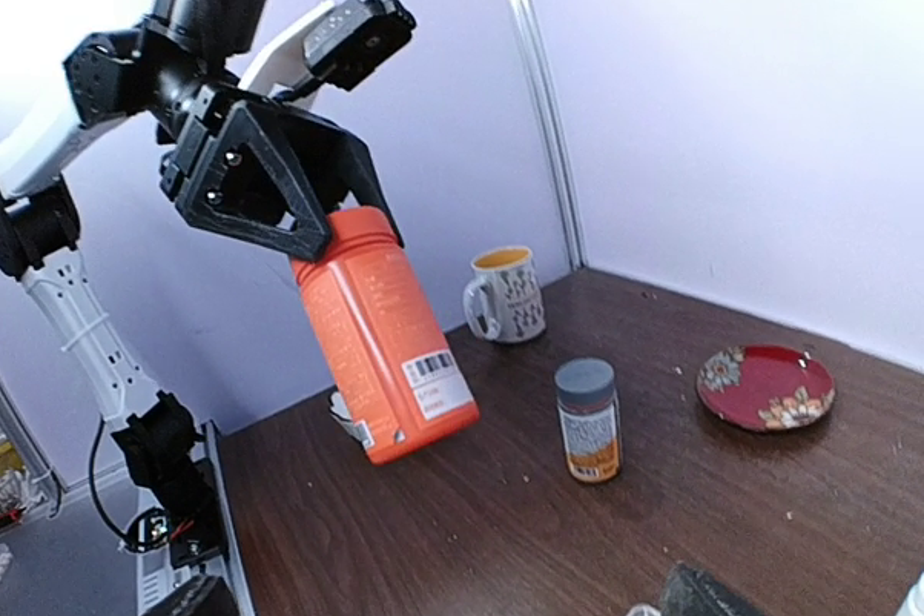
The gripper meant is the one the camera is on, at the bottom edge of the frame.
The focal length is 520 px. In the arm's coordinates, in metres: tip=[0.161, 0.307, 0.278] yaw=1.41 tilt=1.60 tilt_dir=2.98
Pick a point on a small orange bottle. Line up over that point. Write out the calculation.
Small orange bottle: at (404, 389)
Spot straight below the gripper: below the picture
Gap right in the picture ~ -0.018 m
Gap up in the picture ~ 0.114 m
Picture right, in the arm's axes = (cos(yaw), sin(yaw)) = (cos(1.41), sin(1.41)) = (0.160, 0.987)
Picture up, in the arm's axes = (-sin(yaw), cos(yaw)) = (-0.987, 0.160)
Move = gap right * picture right + gap up * picture up = -0.018 * (0.160, 0.987) + 0.114 * (-0.987, 0.160) = (-0.115, 0.000) m
Target = tip + move = (0.161, 0.307) + (-0.115, 0.000) = (0.046, 0.307) m
Distance to move = sqrt((-0.115)**2 + 0.000**2) = 0.115 m
Lined up before the move (within 0.02 m)? 0.115 >= 0.02, so no
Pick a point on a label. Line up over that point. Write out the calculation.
Label: at (435, 377)
Spot straight below the gripper: below the picture
Gap right in the picture ~ -0.006 m
Gap up in the picture ~ 0.120 m
Picture right, in the arm's axes = (cos(yaw), sin(yaw)) = (cos(1.41), sin(1.41)) = (0.160, 0.987)
Picture up, in the arm's axes = (-sin(yaw), cos(yaw)) = (-0.987, 0.160)
Move = gap right * picture right + gap up * picture up = -0.006 * (0.160, 0.987) + 0.120 * (-0.987, 0.160) = (-0.119, 0.013) m
Target = tip + move = (0.161, 0.307) + (-0.119, 0.013) = (0.042, 0.320) m
Distance to move = sqrt((-0.119)**2 + 0.013**2) = 0.120 m
Lined up before the move (within 0.02 m)? 0.120 >= 0.02, so no
